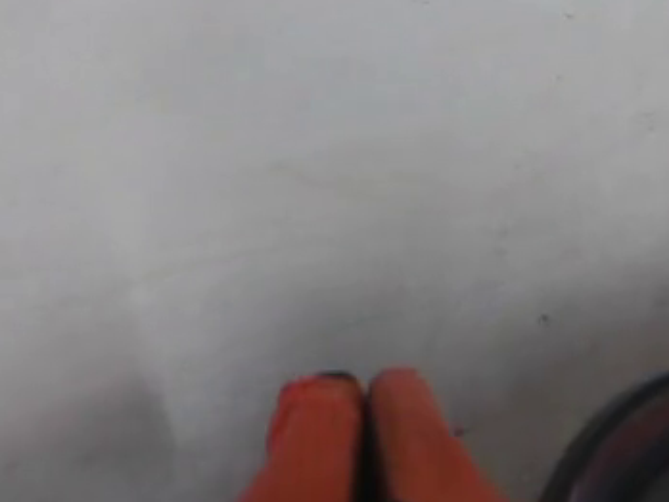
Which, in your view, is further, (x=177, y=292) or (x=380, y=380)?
(x=177, y=292)

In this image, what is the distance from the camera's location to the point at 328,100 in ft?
0.562

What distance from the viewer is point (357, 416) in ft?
0.338

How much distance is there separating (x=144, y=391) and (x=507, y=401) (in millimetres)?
75

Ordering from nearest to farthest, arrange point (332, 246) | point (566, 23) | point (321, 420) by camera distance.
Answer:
point (321, 420), point (332, 246), point (566, 23)

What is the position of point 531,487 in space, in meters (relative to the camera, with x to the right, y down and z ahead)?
(0.039, 0.047, 0.189)

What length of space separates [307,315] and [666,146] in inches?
4.20

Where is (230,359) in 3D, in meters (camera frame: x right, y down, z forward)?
(-0.017, 0.018, 0.157)

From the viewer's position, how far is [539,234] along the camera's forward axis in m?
0.197

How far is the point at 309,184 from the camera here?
0.168m

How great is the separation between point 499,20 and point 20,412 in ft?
0.398

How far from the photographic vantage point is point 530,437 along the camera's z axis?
191mm

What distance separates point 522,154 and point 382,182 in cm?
3.7

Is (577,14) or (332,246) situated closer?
(332,246)

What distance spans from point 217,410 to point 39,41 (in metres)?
0.065

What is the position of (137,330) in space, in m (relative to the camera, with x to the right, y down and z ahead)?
(-0.031, 0.012, 0.149)

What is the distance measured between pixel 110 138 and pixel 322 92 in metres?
0.041

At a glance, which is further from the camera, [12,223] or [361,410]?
[12,223]

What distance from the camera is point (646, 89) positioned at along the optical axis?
8.65 inches

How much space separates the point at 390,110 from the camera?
179 millimetres

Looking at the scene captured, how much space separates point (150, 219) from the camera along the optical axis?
15.2 cm

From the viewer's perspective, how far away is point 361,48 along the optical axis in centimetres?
17.6

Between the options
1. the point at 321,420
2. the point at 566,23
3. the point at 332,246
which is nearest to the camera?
the point at 321,420
